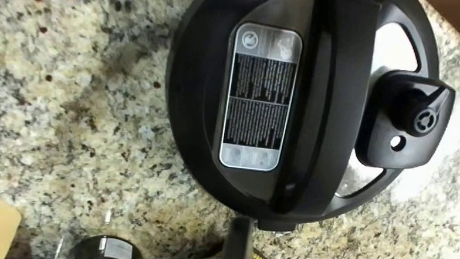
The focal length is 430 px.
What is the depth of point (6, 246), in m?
0.318
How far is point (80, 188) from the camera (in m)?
0.355
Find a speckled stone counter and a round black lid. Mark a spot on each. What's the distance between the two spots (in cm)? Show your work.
Speckled stone counter: at (60, 128), depth ≈ 32.9 cm
Round black lid: at (312, 98), depth ≈ 29.0 cm
Difference in the image plane ≈ 19.1 cm
Depth difference = 32.9 - 29.0 = 3.9 cm
Total distance = √(difference in the image plane² + depth difference²) = √(19.1² + 3.9²) = 19.5 cm
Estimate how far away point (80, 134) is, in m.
0.335
